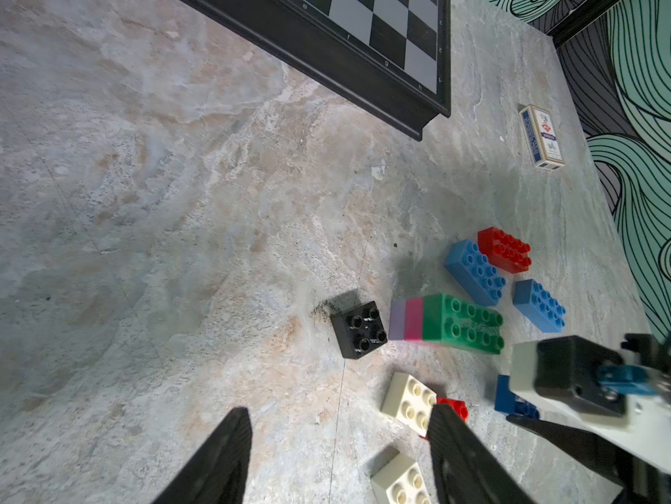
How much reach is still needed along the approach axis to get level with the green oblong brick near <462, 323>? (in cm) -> 10.2 cm
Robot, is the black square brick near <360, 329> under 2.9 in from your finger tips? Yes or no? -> no
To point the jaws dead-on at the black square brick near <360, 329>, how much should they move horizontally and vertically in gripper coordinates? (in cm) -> right by 1.6 cm, down by 5.0 cm
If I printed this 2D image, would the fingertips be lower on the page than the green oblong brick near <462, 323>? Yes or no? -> yes
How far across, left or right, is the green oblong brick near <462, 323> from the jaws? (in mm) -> right by 90 mm
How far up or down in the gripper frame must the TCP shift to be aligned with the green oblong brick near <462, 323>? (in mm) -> down by 46 mm
